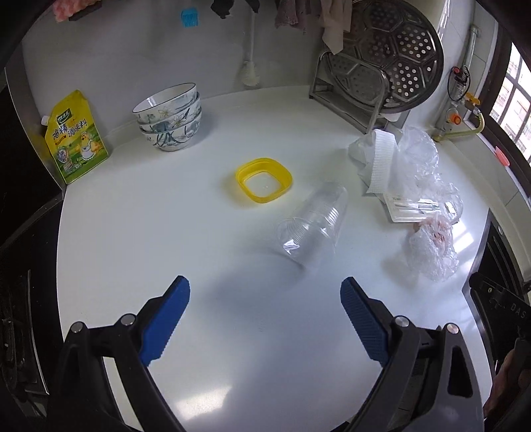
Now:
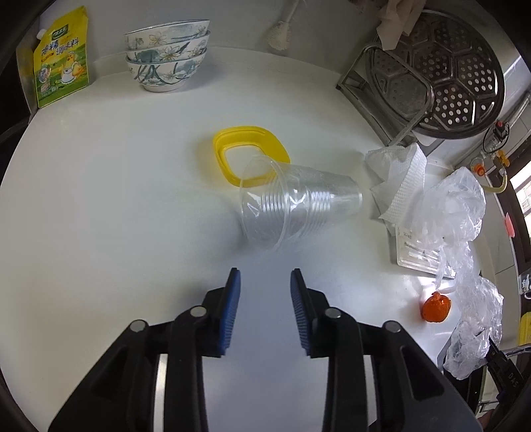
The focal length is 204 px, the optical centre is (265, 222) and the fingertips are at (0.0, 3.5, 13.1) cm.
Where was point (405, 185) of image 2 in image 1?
[378, 163]
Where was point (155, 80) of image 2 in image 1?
[172, 143]
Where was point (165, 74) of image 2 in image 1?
[179, 136]
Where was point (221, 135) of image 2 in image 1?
[239, 171]
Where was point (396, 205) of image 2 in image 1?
[376, 179]
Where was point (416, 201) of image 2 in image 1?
[393, 170]
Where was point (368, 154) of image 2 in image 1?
[349, 147]
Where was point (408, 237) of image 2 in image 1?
[397, 199]
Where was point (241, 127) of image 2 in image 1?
[251, 161]
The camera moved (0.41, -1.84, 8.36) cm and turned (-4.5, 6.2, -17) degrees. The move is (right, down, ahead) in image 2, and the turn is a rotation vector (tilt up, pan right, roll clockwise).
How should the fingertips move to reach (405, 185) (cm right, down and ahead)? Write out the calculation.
Same point in image 1: (378, 163)
Lens distortion: too large to triangulate
Estimated depth ~ 17.6 cm
Right of the camera ~ 14.8 cm
Down from the camera ~ -3.9 cm
Offset = (right, down, depth) - fingertips = (14.8, -3.9, 17.6) - (0.0, 3.5, 13.1) = (14.8, -7.4, 4.5) cm
If I closed now, would that point be between the fingertips? no
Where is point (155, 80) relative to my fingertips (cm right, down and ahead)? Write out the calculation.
Same point in image 1: (172, 143)
Lens distortion: too large to triangulate
Estimated depth ~ 18.4 cm
Right of the camera ~ -13.9 cm
Down from the camera ~ -18.0 cm
Offset = (right, down, depth) - fingertips = (-13.9, -18.0, 18.4) - (0.0, 3.5, 13.1) = (-13.9, -21.5, 5.3) cm
If I closed now, would that point be between the fingertips? no
